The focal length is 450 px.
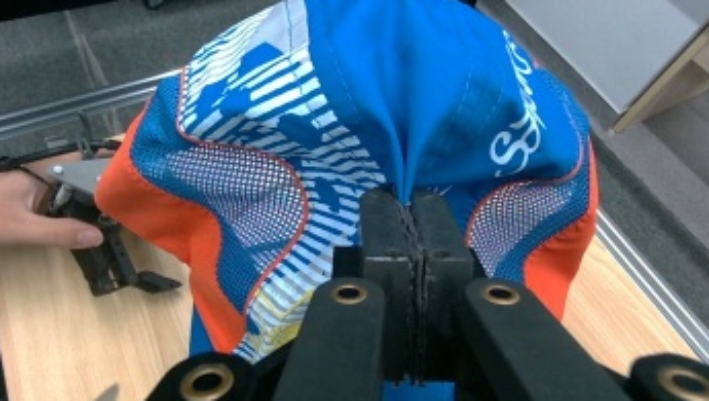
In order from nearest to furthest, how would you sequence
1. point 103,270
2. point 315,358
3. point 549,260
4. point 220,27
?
point 315,358 → point 549,260 → point 103,270 → point 220,27

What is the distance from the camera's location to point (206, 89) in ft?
0.396

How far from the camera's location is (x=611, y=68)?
4.624 ft

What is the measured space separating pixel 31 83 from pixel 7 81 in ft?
0.210

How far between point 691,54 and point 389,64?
1.477 meters

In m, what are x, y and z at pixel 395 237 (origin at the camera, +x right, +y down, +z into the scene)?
(0.008, 0.007, 0.087)

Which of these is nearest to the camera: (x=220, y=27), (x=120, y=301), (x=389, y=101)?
(x=389, y=101)

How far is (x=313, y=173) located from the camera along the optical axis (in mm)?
122

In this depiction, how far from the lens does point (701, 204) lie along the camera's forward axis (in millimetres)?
1394

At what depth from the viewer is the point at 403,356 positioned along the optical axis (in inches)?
3.30

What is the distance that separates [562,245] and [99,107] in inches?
55.25

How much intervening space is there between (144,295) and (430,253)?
416 mm

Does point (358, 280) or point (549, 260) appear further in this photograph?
point (549, 260)

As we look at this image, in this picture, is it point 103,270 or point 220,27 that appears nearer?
point 103,270

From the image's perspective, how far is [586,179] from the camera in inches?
5.18

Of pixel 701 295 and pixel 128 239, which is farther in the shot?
pixel 701 295

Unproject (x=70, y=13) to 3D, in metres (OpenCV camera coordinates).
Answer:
(-0.920, -0.608, 1.443)

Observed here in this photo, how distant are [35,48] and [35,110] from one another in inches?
10.15

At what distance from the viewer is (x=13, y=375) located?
38.1cm

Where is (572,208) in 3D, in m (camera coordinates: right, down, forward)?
(0.065, 0.002, 0.132)

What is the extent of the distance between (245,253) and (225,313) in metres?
0.025

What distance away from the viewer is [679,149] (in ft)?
4.959

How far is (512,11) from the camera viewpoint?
1646 mm
